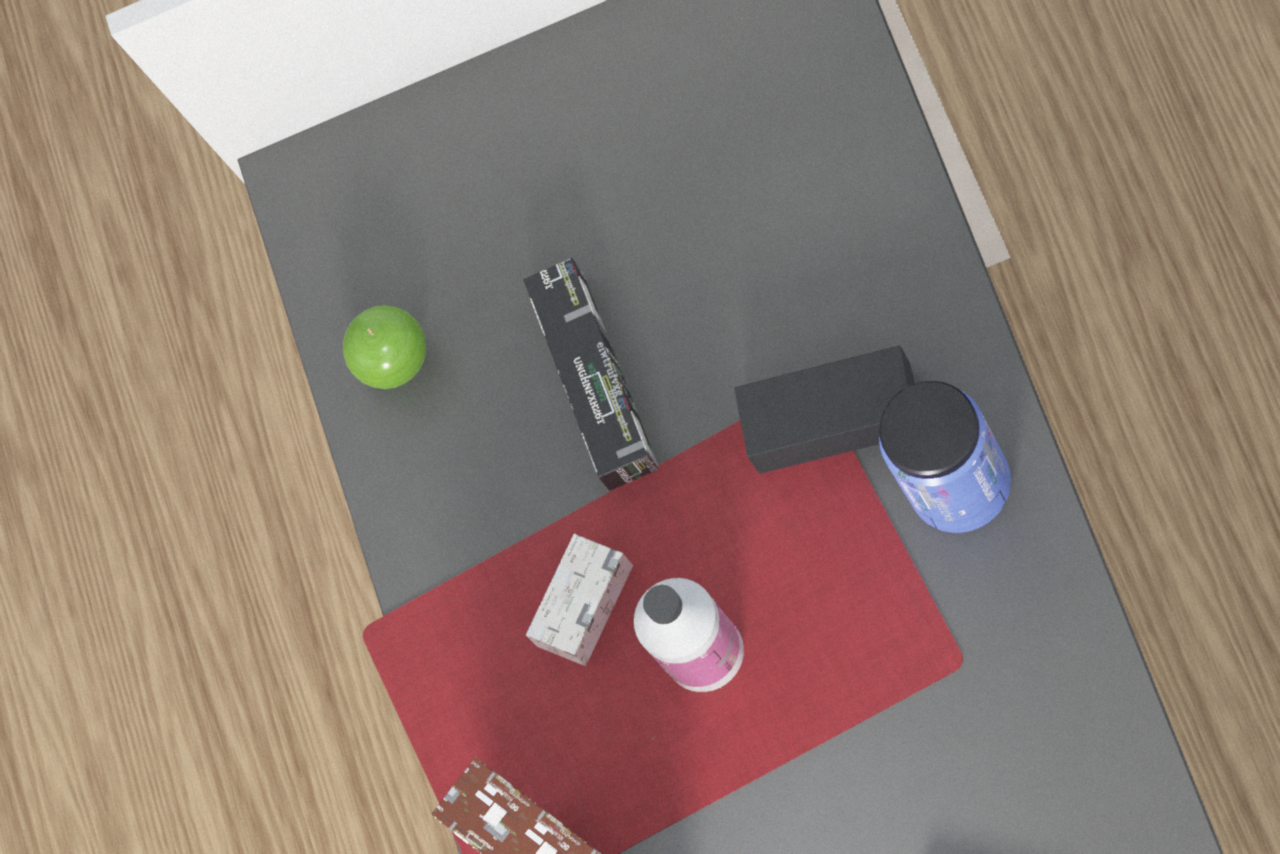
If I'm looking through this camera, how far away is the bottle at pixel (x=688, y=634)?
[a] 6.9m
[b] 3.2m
b
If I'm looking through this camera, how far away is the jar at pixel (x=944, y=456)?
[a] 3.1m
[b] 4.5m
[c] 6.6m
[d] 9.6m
a
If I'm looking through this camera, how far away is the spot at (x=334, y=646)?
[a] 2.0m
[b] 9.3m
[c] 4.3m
c
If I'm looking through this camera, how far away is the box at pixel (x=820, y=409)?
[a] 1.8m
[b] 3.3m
b
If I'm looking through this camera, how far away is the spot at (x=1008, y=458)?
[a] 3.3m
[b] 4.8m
a
